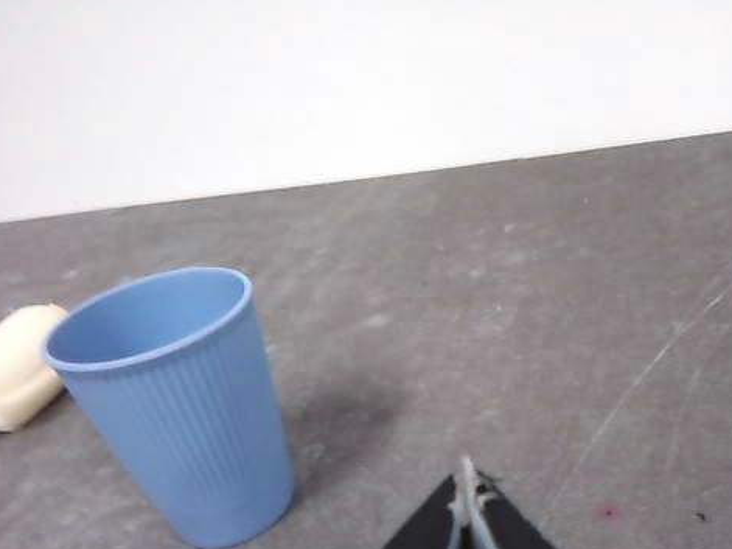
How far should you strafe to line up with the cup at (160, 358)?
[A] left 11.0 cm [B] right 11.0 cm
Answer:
A
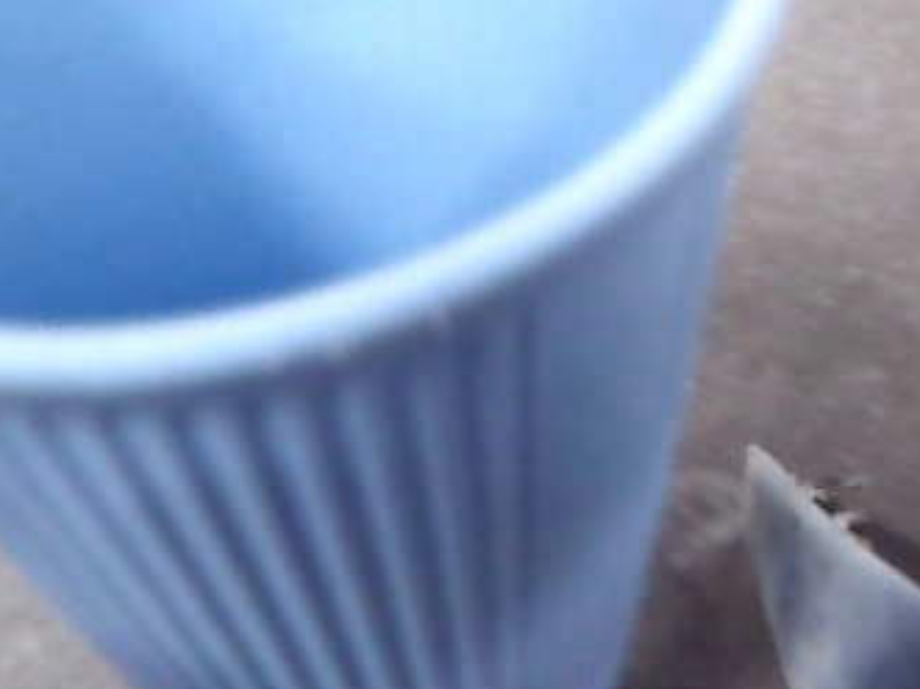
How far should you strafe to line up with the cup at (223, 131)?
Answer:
left 1.2 cm
